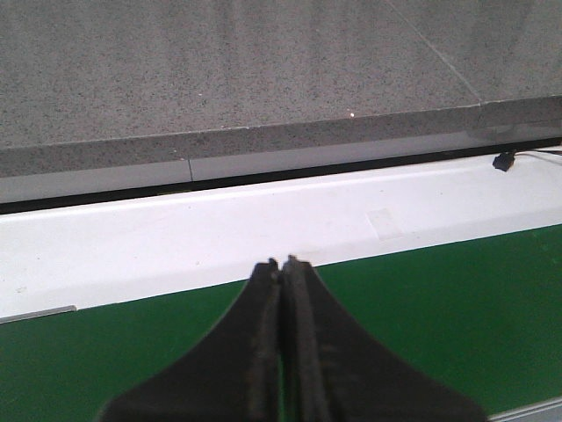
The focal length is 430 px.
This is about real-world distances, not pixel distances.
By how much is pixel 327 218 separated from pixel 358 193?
6.1 centimetres

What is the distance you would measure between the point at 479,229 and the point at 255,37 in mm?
426

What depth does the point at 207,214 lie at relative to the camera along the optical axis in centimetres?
52.8

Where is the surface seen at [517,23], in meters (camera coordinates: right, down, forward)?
(0.396, -0.282, 0.729)

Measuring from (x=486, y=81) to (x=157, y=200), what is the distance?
459mm

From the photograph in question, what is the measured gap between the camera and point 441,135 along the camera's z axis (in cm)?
58.9

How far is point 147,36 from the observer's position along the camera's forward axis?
2.195 ft

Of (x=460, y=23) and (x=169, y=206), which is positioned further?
(x=460, y=23)

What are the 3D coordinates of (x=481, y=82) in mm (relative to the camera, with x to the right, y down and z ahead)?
(266, -145, 577)

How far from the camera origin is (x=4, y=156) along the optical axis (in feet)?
1.537

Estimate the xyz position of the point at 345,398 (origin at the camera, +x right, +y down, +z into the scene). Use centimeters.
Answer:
(0.9, 2.9, 6.0)

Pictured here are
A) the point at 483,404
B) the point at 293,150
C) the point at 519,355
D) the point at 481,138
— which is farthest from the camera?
the point at 481,138

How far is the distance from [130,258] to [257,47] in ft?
1.188

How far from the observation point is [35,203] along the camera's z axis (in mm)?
537

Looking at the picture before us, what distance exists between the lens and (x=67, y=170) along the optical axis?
0.496 metres

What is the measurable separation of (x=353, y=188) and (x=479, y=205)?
0.518 feet

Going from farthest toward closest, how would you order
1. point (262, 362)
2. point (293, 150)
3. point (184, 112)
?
point (293, 150) → point (184, 112) → point (262, 362)

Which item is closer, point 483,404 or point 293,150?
point 483,404

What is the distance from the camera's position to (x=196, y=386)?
0.062 m

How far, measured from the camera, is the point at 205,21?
2.341 feet

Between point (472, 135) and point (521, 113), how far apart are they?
63 millimetres

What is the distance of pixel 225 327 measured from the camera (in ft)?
0.272

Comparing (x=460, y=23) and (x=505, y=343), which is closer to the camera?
(x=505, y=343)
